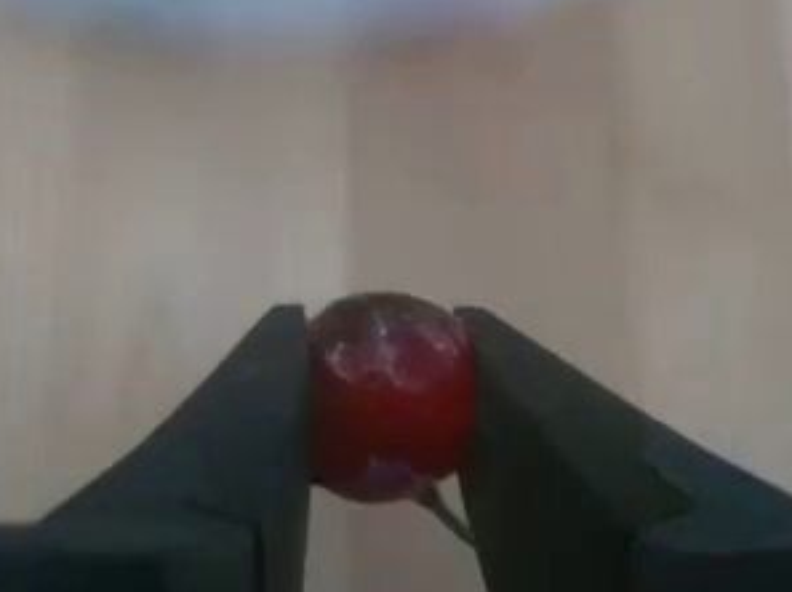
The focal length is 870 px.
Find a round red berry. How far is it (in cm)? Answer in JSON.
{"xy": [393, 390], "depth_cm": 9.0}
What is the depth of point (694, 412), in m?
0.140
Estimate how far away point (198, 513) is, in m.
0.059
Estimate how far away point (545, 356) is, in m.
0.088
